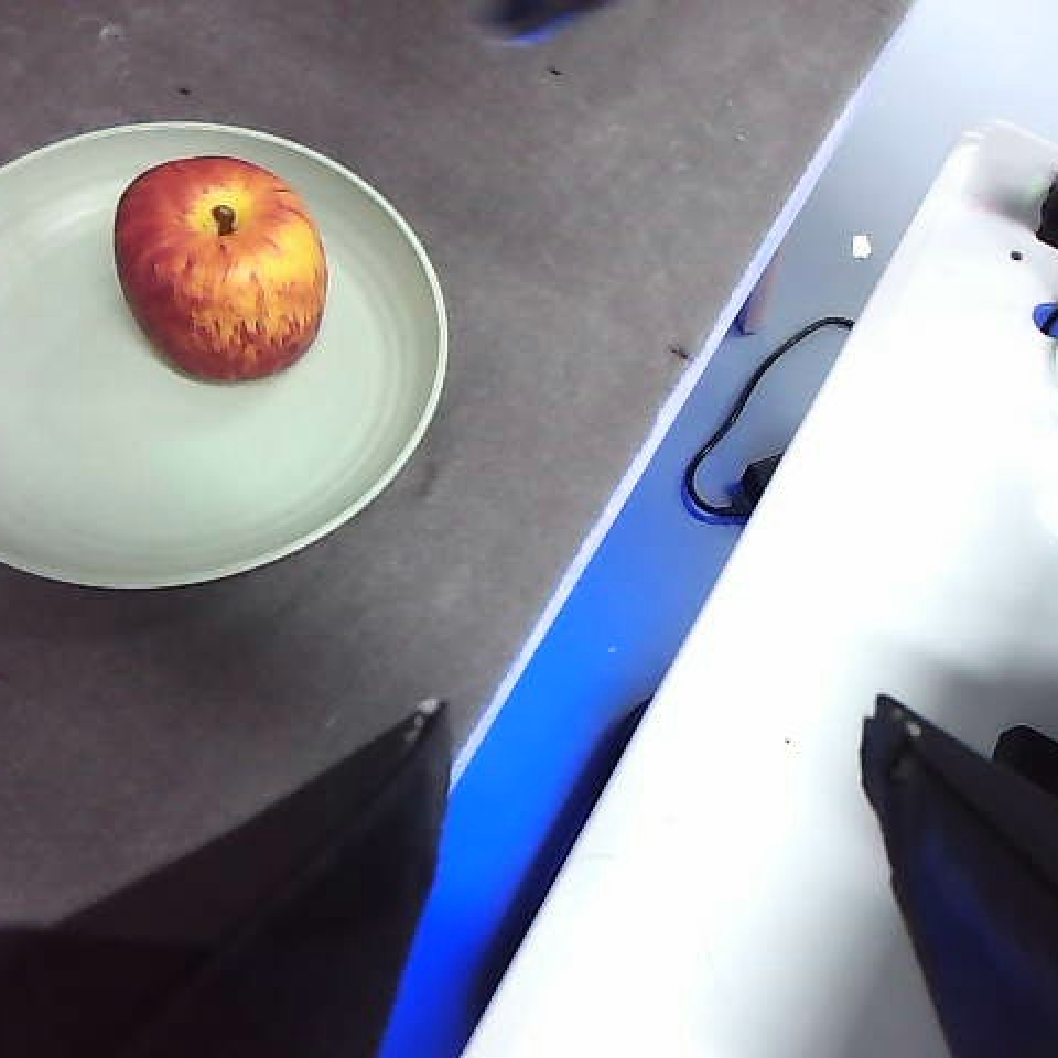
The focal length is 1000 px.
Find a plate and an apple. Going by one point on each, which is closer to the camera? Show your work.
Plate: pixel (358, 419), depth ≈ 38.4 cm
Apple: pixel (221, 265), depth ≈ 34.4 cm
Depths: 34.4 < 38.4
Answer: apple
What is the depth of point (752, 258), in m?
0.45
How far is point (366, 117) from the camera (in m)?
0.45
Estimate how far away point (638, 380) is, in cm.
41.8
